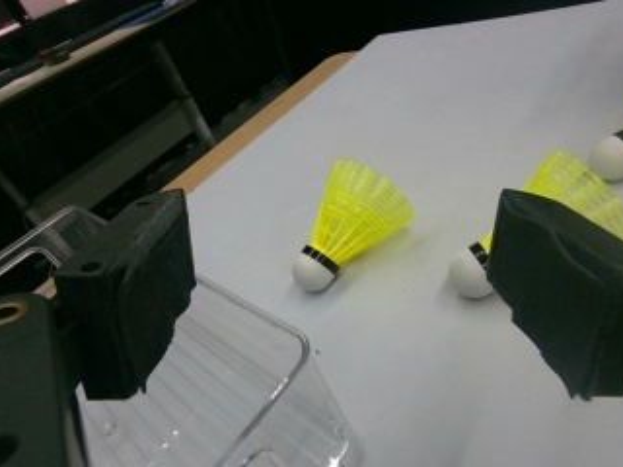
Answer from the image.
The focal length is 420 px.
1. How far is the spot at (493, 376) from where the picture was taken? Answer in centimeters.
That's 19.6 cm.
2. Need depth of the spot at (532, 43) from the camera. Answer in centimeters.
Looks like 45.5 cm.
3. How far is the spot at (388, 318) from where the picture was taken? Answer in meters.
Around 0.241 m.
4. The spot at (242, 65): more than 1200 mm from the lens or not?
yes
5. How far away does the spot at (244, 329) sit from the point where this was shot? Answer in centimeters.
It's roughly 18.4 cm from the lens.
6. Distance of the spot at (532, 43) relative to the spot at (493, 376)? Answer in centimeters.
Best guess: 40.7 cm.
